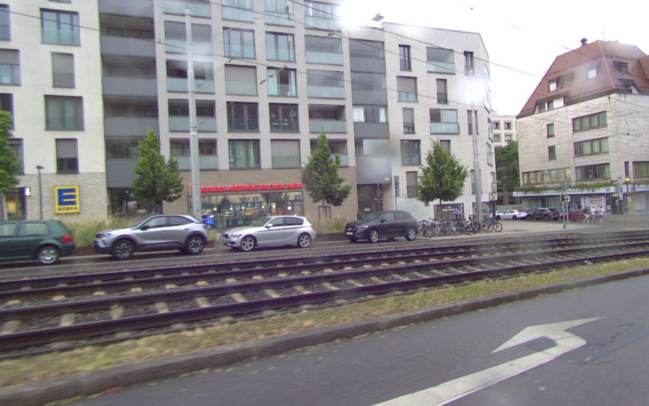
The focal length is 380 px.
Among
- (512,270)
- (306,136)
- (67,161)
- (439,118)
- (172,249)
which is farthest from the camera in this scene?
(439,118)

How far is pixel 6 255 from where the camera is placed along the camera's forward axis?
455 inches

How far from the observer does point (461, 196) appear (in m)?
38.4

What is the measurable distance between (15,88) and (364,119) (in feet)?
85.3

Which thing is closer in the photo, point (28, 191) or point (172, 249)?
point (172, 249)

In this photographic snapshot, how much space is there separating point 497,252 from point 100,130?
26.5 metres

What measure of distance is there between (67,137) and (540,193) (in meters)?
58.8

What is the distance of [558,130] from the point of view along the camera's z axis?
54.9 meters

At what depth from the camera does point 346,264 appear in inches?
399

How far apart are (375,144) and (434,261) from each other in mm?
25826

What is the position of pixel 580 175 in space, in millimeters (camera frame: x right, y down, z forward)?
(34073, -3506, 52451)

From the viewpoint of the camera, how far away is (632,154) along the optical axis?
163 ft

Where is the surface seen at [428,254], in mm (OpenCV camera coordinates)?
(3210, 1538, 12078)

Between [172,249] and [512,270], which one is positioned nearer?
[512,270]

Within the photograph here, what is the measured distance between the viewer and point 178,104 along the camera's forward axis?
32.0 m

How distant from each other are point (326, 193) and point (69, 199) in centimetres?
1753

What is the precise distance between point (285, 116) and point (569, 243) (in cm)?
2252

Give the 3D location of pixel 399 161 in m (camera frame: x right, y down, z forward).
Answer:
(6.93, -3.70, 35.78)

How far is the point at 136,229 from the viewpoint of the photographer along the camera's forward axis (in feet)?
44.9

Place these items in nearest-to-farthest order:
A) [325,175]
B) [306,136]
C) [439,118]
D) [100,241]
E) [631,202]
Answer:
1. [100,241]
2. [325,175]
3. [306,136]
4. [439,118]
5. [631,202]

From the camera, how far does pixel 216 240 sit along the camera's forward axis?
20.0m

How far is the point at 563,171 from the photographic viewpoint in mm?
60125

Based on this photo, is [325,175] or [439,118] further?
[439,118]
